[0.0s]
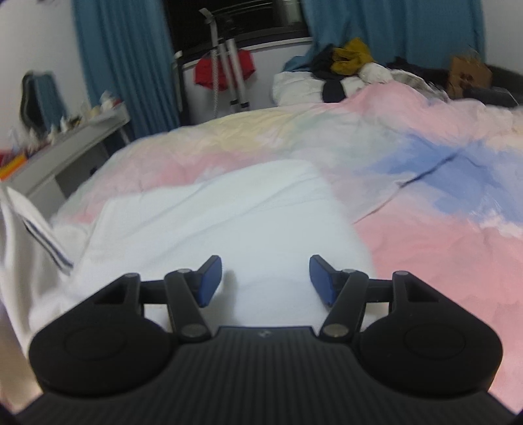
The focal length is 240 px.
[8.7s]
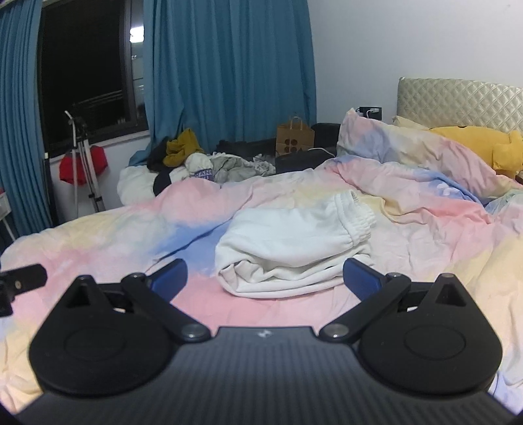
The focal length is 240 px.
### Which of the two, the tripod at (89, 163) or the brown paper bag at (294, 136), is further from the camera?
brown paper bag

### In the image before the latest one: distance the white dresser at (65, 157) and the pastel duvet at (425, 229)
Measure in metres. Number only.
1.634

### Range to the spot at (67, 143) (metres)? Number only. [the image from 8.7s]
1.398

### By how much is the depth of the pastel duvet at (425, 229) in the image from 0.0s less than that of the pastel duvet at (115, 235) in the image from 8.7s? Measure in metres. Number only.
0.387

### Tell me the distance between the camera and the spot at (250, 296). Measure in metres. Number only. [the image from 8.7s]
0.415

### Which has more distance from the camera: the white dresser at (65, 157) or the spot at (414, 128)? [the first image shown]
white dresser at (65, 157)

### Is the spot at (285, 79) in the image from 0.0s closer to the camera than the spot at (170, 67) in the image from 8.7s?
Yes

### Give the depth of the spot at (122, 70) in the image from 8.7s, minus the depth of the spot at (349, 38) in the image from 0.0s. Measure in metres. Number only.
0.262

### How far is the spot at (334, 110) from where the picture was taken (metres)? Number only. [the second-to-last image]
0.533

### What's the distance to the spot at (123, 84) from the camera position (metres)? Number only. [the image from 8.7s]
1.533

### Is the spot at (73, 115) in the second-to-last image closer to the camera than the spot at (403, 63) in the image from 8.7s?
No

